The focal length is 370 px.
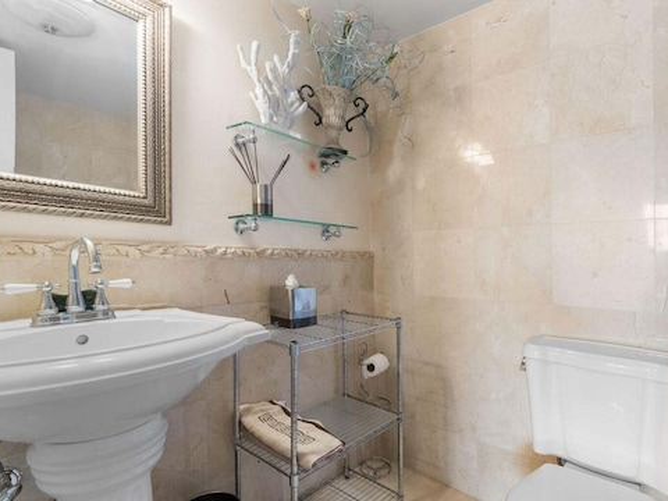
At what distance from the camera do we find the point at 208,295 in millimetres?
1245

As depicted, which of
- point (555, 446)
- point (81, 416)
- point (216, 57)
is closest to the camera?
point (81, 416)

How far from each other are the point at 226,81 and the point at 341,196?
26.0 inches

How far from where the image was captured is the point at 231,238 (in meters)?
1.32

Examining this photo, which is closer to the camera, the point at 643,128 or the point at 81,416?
the point at 81,416

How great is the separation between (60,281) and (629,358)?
1545 millimetres

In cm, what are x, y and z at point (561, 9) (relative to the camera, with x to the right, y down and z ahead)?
(82, -87, 126)

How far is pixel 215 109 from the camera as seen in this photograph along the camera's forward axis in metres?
1.30

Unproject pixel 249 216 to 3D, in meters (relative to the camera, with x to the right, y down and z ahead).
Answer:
(-0.28, -0.12, 1.32)

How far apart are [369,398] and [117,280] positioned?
1228 millimetres

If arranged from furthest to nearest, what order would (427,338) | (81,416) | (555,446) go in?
(427,338)
(555,446)
(81,416)

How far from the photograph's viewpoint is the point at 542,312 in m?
1.31

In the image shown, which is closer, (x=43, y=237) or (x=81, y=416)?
(x=81, y=416)

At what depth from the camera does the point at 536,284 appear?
1.32m

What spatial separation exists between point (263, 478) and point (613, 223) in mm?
1522

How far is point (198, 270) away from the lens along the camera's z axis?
1225 mm

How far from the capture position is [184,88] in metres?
1.23

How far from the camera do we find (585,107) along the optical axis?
122cm

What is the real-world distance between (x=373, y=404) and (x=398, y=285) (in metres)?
0.54

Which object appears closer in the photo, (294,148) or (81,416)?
(81,416)

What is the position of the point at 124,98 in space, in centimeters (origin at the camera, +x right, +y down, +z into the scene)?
(-59, -43, 112)

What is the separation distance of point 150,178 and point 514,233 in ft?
4.13

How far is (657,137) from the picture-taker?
1081 mm
